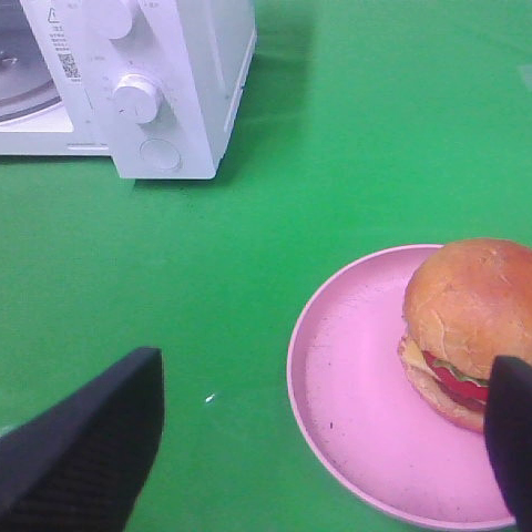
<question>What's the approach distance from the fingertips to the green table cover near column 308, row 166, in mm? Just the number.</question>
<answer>445</answer>
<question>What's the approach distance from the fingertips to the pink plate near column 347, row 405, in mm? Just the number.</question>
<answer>215</answer>
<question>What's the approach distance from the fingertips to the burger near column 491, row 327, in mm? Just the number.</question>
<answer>178</answer>
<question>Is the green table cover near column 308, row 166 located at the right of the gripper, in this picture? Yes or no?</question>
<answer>No</answer>
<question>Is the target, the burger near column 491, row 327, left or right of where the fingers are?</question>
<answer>right</answer>
